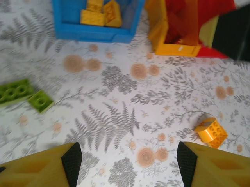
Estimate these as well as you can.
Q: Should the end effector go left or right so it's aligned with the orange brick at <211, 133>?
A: right
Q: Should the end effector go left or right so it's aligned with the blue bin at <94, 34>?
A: left
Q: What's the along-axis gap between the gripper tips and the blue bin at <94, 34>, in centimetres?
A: roughly 24.0 cm
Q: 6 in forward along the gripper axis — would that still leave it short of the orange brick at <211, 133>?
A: yes
